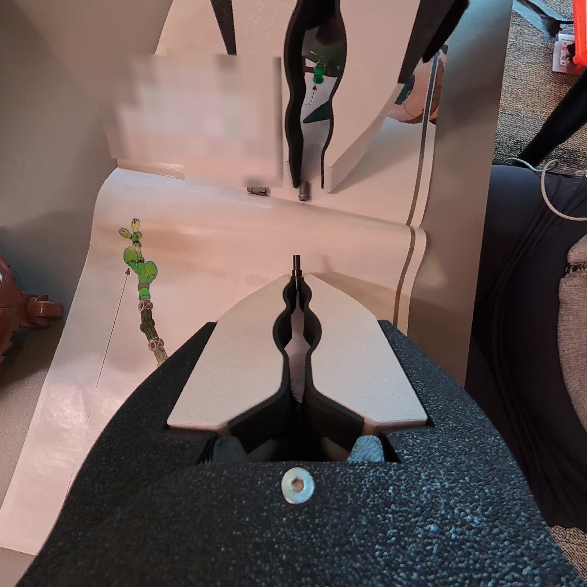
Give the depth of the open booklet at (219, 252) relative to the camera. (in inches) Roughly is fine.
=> 6
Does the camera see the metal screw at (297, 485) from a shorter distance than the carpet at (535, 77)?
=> Yes
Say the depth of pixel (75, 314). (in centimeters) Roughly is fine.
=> 15
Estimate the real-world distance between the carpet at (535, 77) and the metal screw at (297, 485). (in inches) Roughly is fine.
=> 58
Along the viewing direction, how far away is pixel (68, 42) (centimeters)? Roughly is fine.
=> 17
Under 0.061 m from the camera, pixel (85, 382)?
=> No
